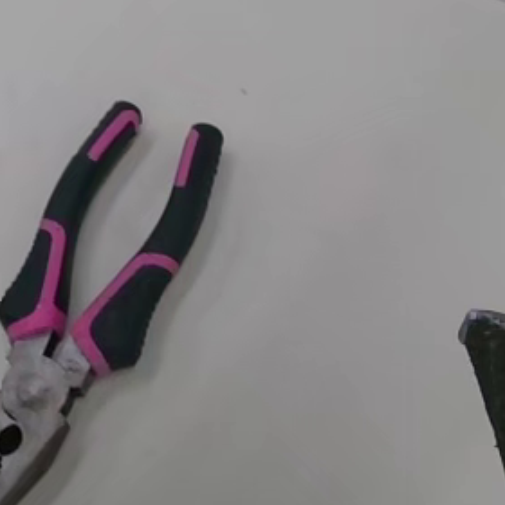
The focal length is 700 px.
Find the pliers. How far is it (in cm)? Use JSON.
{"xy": [20, 430], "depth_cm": 20.5}
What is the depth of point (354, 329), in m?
0.23
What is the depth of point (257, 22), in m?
0.29
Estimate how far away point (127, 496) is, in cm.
20.5
